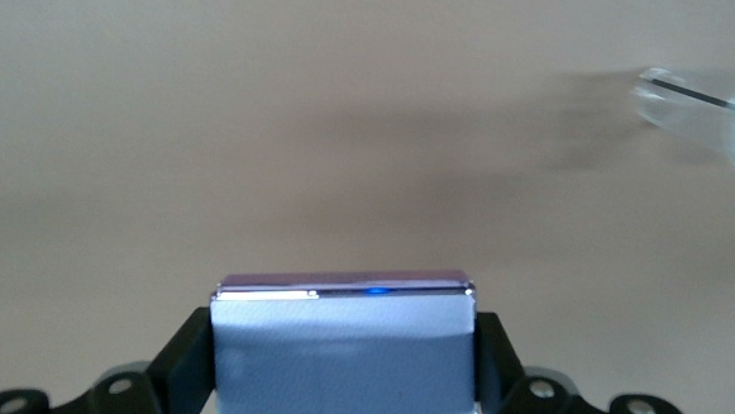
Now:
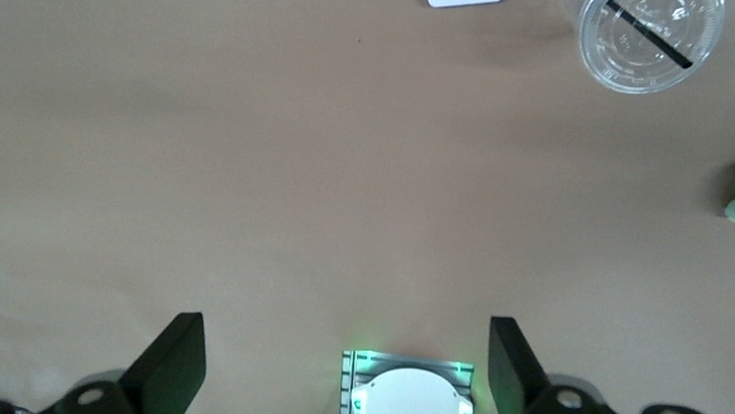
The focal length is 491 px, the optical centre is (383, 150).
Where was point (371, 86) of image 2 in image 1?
[472, 208]
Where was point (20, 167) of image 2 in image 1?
[19, 375]
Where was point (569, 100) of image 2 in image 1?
[654, 195]
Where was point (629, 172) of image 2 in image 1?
[709, 255]
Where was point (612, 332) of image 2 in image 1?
out of view
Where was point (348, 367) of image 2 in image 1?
out of view
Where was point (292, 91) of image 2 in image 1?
[389, 225]
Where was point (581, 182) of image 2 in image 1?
[669, 273]
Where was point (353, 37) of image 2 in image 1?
[454, 159]
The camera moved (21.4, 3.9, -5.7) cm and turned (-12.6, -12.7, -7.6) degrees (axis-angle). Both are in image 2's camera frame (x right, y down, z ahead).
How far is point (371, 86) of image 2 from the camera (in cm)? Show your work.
Match in image 1: (472, 208)
Lens distortion: small
Corrected for the turn = (472, 208) rotated by (12.6, 12.7, 7.6) degrees = (589, 119)
Shift in x = 589 - 371 = 218 px
Pixels from centre = 589 - 383 = 206 px
Depth = (focal length · move right - pixels from centre · move ahead) / shift = (491 · 21.4 - 206 · (-5.7)) / 218 = (10507.4 - (-1174.2)) / 218 = 11681.6 / 218 = 53.6 cm
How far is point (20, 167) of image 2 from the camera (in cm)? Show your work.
Match in image 1: (19, 375)
Lens distortion: small
Corrected for the turn = (19, 375) rotated by (12.6, 12.7, 7.6) degrees = (166, 202)
Shift in x = 166 - 20 = 146 px
Pixels from centre = 166 - 383 = -217 px
Depth = (focal length · move right - pixels from centre · move ahead) / shift = (491 · 21.4 - (-217) · (-5.7)) / 146 = (10507.4 - 1236.9) / 146 = 9270.5 / 146 = 63.5 cm
